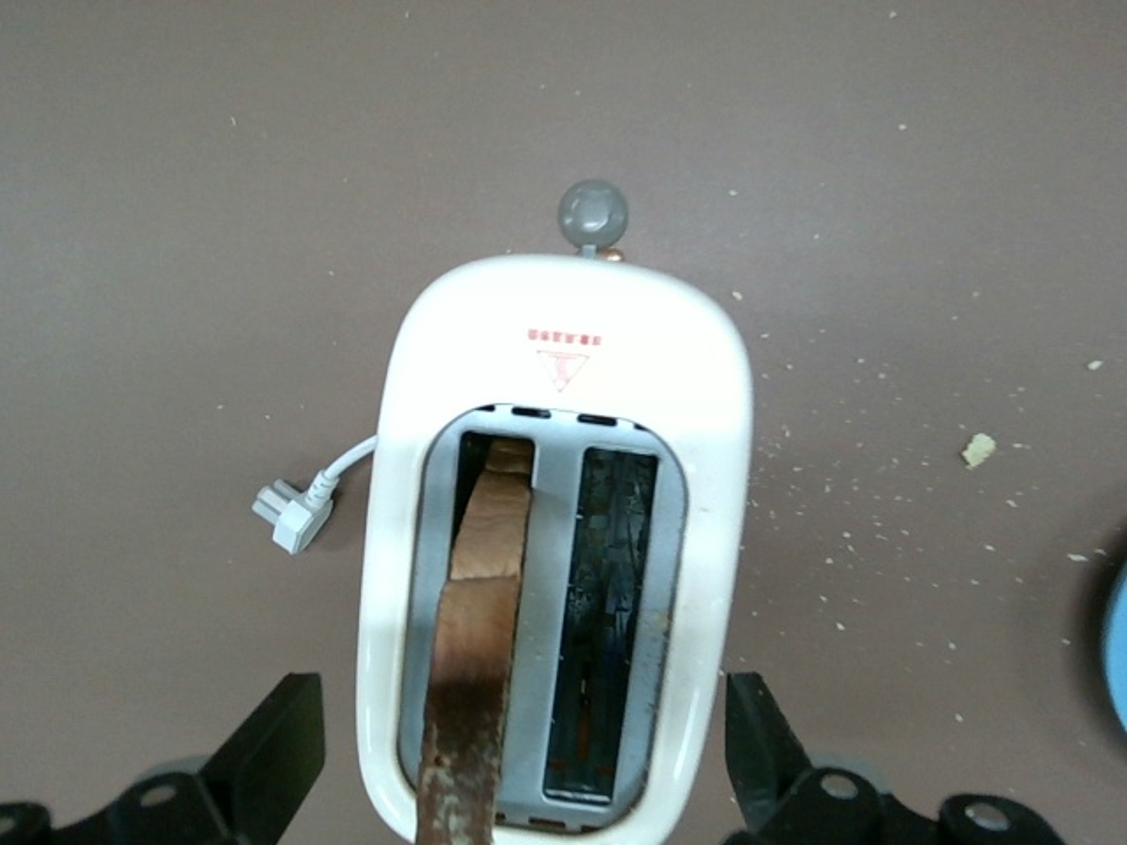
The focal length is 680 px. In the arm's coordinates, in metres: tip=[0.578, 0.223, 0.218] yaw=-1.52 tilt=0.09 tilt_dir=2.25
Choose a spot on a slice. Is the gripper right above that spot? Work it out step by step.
Slice: at (481, 653)
Where the gripper would land: (554, 580)
Offset right in the image ≈ -0.011 m
Offset up in the image ≈ 0.010 m (measured parallel to the ground, though from here the point appears below the landing spot)
Image right, in the arm's axes = (cos(yaw), sin(yaw)) = (cos(-1.52), sin(-1.52)) = (0.051, -0.999)
Image up, in the arm's axes = (-sin(yaw), cos(yaw)) = (0.999, 0.051)
Move = offset right × image right + offset up × image up = -0.011 × (0.051, -0.999) + 0.010 × (0.999, 0.051) = (0.009, 0.011) m
New position = tip + move = (0.578, 0.223) + (0.009, 0.011) = (0.587, 0.234) m
Distance to move = √(0.009² + 0.011²) = 0.014 m
Lined up (within 0.02 m)? 0.014 < 0.02, so yes
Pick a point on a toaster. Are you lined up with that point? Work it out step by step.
Toaster: at (559, 370)
Where the gripper would land: (554, 580)
Offset right in the image ≈ 0.003 m
Offset up in the image ≈ 0.073 m
Image right, in the arm's axes = (cos(yaw), sin(yaw)) = (cos(-1.52), sin(-1.52)) = (0.051, -0.999)
Image up, in the arm's axes = (-sin(yaw), cos(yaw)) = (0.999, 0.051)
Move = offset right × image right + offset up × image up = 0.003 × (0.051, -0.999) + 0.073 × (0.999, 0.051) = (0.073, 0.001) m
New position = tip + move = (0.578, 0.223) + (0.073, 0.001) = (0.651, 0.224) m
Distance to move = √(0.073² + 0.001²) = 0.073 m
Lined up (within 0.02 m)? 0.073 ≥ 0.02, so no
